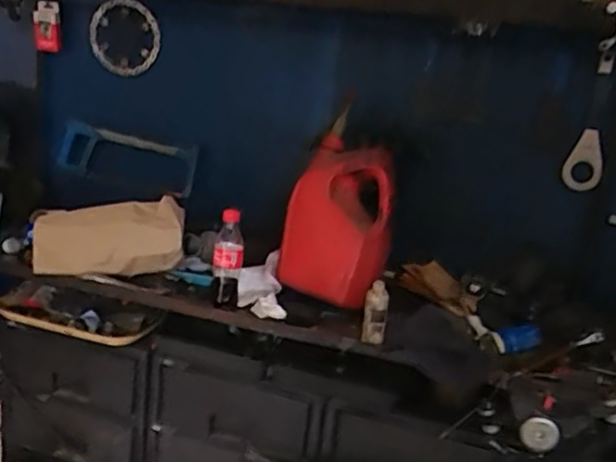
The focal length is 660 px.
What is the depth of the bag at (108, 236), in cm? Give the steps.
Opposite edges: (31, 251), (183, 232)
True size ≈ 31.1 cm
Size in the image = √((183 − 31)² + (251 − 232)²) = 153 px
Depth = focal length × true size / size in the image = 660 × 31.1 / 153 = 134.2 cm
